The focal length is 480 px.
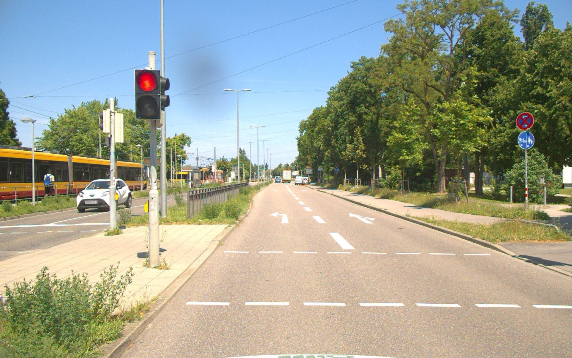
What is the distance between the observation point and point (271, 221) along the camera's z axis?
16.7m

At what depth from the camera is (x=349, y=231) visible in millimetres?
13584

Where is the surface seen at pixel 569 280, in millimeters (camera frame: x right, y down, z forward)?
(4245, 1515, 7319)

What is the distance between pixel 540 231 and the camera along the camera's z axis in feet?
37.2

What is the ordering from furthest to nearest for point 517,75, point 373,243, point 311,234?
point 517,75, point 311,234, point 373,243

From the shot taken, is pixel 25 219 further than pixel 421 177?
No

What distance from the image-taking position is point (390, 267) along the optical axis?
8.30 m

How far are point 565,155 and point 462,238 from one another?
70.1ft

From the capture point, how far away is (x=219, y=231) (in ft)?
40.8

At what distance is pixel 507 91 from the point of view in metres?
33.9

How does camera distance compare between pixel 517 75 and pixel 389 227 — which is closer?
pixel 389 227

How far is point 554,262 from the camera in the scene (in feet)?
28.6

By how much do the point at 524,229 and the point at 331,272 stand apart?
6451 mm

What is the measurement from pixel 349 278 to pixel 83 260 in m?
4.51

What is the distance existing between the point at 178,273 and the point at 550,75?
28856 mm

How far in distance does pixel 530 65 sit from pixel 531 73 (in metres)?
1.25

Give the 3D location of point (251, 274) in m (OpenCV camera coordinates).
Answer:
(-0.61, 1.47, 7.53)

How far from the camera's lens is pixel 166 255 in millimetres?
8944

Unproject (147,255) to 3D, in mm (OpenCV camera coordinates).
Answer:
(-2631, 1389, 8867)

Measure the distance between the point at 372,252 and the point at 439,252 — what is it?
139 cm

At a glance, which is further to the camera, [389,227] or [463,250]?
[389,227]

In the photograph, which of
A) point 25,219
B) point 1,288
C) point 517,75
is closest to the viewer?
point 1,288

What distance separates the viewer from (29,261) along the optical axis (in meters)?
8.24
